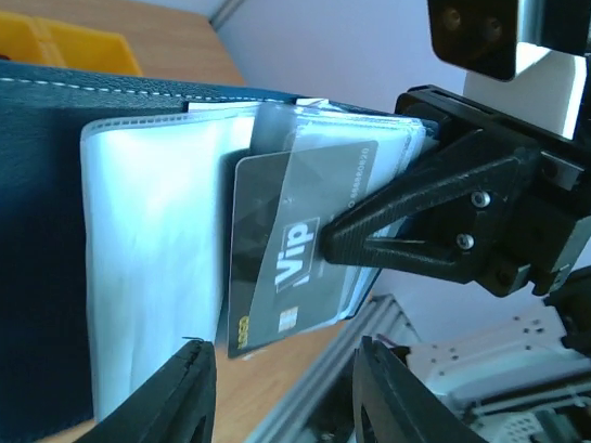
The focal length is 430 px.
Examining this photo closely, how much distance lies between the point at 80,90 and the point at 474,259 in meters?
0.164

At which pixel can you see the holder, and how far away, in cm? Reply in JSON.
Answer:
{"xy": [24, 259], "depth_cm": 9.9}

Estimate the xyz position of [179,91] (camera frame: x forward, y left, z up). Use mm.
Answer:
(107, 30, 33)

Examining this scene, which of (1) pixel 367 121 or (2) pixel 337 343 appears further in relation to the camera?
(2) pixel 337 343

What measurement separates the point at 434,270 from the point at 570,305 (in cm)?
37.6

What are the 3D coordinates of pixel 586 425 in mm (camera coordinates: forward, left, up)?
(1320, -881, -618)

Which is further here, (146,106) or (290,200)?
(290,200)

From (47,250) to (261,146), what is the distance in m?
0.065

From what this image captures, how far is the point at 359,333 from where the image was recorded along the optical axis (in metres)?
0.788

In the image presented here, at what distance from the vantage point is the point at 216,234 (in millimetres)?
133

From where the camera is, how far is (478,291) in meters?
0.853

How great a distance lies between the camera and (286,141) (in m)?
0.127

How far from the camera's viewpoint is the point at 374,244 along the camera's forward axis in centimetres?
16.9

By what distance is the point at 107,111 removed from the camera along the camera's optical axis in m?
0.096

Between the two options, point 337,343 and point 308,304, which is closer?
point 308,304

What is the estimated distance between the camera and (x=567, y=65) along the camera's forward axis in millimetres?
159

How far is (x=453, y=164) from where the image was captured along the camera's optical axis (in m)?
0.162

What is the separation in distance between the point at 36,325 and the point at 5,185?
0.130 ft
